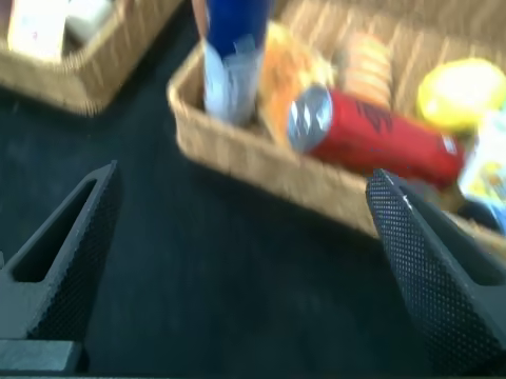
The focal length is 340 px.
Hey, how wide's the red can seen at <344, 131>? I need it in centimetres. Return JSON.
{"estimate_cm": 4.9}

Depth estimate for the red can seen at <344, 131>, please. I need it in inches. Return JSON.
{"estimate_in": 9.5}

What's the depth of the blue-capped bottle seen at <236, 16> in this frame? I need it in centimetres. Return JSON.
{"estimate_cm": 24.2}

